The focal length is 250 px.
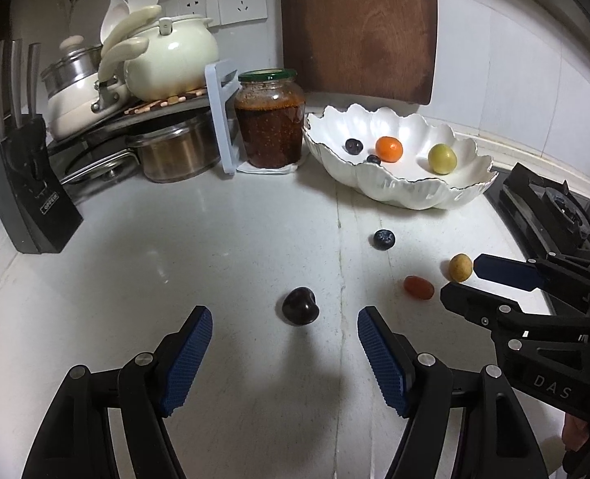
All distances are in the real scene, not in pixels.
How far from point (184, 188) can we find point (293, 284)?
9.40 inches

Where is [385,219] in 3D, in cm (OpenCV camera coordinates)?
(10.6, -2.3, 27.8)

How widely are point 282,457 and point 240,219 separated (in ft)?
0.789

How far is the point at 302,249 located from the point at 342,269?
0.147 feet

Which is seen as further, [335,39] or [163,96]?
[335,39]

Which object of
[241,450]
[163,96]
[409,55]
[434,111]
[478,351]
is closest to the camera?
[241,450]

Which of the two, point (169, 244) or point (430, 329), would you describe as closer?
point (430, 329)

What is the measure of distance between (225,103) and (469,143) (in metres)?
0.380

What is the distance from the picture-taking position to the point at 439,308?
0.625 feet

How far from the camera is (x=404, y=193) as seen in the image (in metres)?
0.237

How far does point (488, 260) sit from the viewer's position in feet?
0.464

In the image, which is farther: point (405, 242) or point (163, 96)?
point (163, 96)

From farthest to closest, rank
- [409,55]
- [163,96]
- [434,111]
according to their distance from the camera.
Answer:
[434,111] → [409,55] → [163,96]

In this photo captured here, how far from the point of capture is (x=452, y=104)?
0.383m

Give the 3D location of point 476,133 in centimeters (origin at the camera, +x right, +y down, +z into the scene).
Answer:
(40.4, -23.4, 41.1)

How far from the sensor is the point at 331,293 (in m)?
0.209

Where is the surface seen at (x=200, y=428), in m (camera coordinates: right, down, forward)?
(-0.063, 0.129, 0.126)

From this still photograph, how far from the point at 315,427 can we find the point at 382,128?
1.501ft

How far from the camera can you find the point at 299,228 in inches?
10.65

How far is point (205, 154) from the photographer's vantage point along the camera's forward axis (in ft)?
1.181

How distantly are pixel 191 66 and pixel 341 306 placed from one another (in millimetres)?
361

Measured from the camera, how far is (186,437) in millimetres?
120

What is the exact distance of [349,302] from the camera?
7.94 inches
